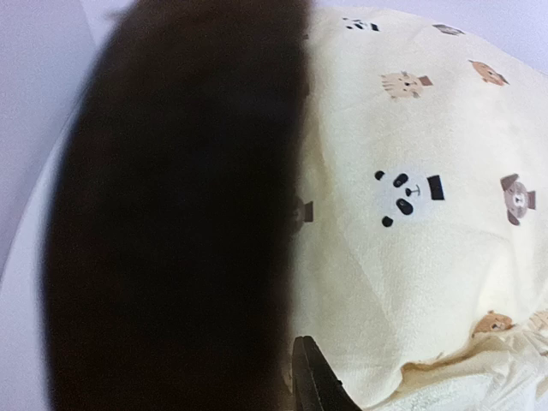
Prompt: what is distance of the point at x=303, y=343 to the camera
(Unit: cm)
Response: 8.6

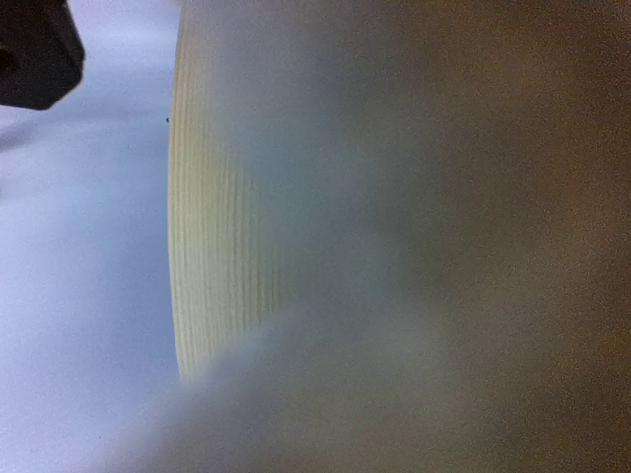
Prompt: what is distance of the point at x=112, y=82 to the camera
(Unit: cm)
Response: 16.0

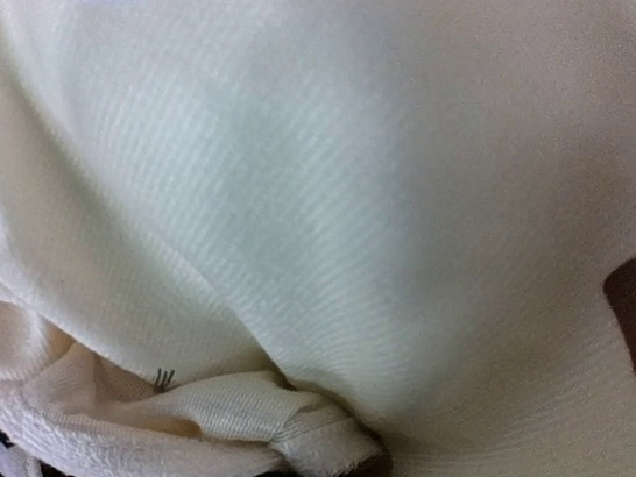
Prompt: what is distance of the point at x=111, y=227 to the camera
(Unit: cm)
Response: 7.4

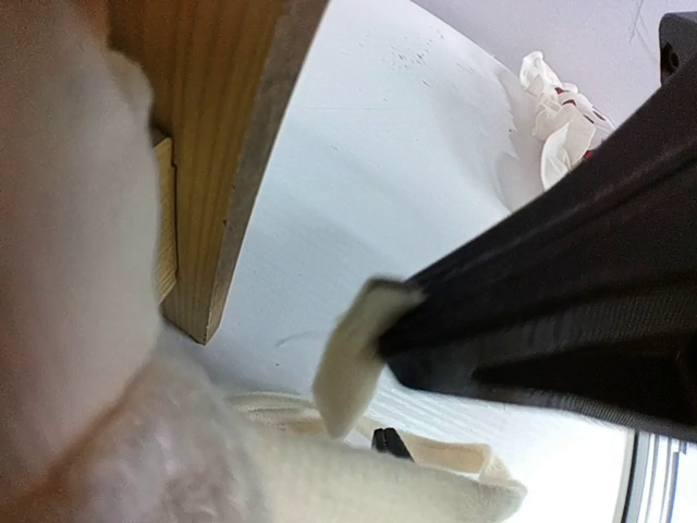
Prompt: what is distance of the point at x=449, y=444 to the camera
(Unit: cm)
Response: 14.1

